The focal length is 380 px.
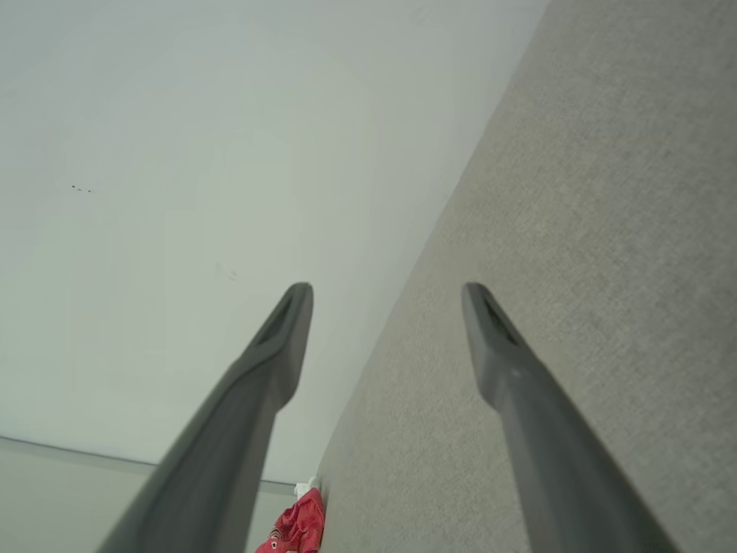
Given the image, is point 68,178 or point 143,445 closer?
point 68,178

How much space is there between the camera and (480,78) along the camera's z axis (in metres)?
0.51

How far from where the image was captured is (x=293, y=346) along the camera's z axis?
90mm

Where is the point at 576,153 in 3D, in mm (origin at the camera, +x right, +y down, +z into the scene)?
(126, -74, 217)

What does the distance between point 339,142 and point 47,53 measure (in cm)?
42.0

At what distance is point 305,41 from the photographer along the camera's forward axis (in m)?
0.49

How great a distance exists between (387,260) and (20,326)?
2.646 ft

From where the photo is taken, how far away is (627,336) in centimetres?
15.5

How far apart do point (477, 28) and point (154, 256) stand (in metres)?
0.64

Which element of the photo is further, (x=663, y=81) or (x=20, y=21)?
(x=20, y=21)

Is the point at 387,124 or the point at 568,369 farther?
the point at 387,124

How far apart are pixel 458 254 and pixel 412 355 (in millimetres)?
113

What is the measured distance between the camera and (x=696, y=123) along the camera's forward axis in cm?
14.8

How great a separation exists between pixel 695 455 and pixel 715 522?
2.1cm

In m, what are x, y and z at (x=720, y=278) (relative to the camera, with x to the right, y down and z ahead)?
(0.128, 0.001, 0.126)

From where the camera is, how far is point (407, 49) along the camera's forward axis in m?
0.49

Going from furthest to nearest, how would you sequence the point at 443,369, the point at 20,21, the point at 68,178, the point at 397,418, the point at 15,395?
the point at 15,395 → the point at 68,178 → the point at 20,21 → the point at 397,418 → the point at 443,369

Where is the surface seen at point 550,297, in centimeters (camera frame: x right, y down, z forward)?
(10.2, 1.2, 20.5)

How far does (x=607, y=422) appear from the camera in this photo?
6.09 inches

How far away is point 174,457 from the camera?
0.208 ft

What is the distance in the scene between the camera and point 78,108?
55.2 cm

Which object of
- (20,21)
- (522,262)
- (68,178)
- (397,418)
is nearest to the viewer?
(522,262)

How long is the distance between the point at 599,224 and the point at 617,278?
3.4cm
